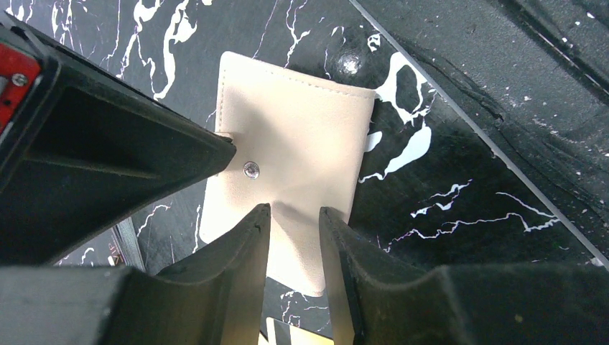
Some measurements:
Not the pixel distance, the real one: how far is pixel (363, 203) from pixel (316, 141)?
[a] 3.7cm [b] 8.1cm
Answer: [a] 3.7cm
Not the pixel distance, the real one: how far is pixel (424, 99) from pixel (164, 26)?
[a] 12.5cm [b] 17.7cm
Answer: [b] 17.7cm
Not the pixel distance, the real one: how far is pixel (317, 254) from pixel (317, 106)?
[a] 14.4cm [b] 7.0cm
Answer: [b] 7.0cm
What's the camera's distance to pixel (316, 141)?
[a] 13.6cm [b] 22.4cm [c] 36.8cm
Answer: [a] 13.6cm
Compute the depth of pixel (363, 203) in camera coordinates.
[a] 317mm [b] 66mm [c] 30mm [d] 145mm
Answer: [d] 145mm
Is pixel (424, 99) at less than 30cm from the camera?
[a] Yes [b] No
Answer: [a] Yes
